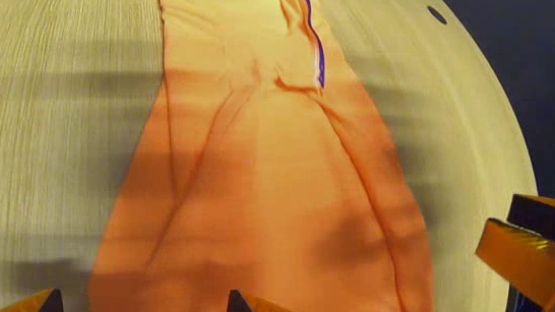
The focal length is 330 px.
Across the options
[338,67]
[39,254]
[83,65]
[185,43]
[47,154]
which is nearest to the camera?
[39,254]

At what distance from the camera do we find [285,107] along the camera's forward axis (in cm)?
28.5

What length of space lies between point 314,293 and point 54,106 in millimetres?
262

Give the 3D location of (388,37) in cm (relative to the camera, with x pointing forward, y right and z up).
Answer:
(43.5, 18.1, 18.9)

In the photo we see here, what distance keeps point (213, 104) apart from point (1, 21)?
0.801ft

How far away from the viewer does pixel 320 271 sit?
237 millimetres

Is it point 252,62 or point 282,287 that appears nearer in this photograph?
point 282,287

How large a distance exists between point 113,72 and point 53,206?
0.14 meters

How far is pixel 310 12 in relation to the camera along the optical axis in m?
0.35

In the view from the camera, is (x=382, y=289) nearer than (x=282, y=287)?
No

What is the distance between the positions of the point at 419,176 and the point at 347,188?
4.53 inches

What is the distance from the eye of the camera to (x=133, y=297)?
0.18 m

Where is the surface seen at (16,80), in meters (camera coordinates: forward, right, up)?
(0.199, -0.209, 0.077)

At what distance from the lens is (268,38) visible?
1.044 ft

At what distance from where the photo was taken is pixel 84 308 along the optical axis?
0.527ft

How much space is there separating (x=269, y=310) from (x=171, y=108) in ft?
0.60

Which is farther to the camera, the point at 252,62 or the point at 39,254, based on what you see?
the point at 252,62

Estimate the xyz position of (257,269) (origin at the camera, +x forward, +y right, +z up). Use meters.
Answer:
(0.217, -0.009, -0.089)

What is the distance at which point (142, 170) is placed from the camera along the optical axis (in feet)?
0.71

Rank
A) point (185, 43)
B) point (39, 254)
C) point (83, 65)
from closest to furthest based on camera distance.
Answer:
point (39, 254) < point (83, 65) < point (185, 43)

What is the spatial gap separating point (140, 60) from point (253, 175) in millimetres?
150

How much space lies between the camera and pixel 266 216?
0.776 feet

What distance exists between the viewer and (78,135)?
0.21m
